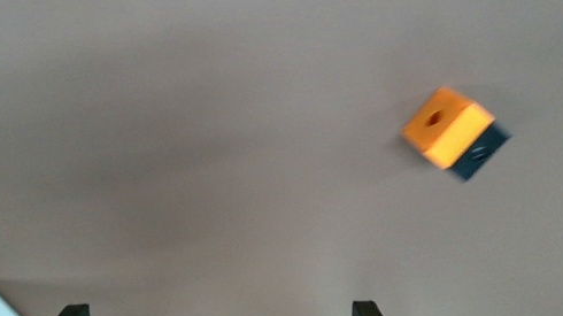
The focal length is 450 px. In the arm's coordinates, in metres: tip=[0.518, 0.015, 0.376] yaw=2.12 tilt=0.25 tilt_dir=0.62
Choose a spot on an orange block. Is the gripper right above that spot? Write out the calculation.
Orange block: at (446, 126)
Spot straight below the gripper: (231, 85)
Offset right in the image ≈ 0.232 m
Offset up in the image ≈ -0.035 m
Image right, in the arm's axes = (cos(yaw), sin(yaw)) = (cos(2.12), sin(2.12)) = (-0.522, 0.853)
Image up, in the arm's axes = (-sin(yaw), cos(yaw)) = (-0.853, -0.522)
Move = offset right × image right + offset up × image up = 0.232 × (-0.522, 0.853) + (-0.035) × (-0.853, -0.522) = (-0.091, 0.216) m
New position = tip + move = (0.518, 0.015) + (-0.091, 0.216) = (0.427, 0.231) m
Distance to move = √((-0.091)² + 0.216²) = 0.234 m
Lined up (within 0.02 m)? 0.234 ≥ 0.02, so no
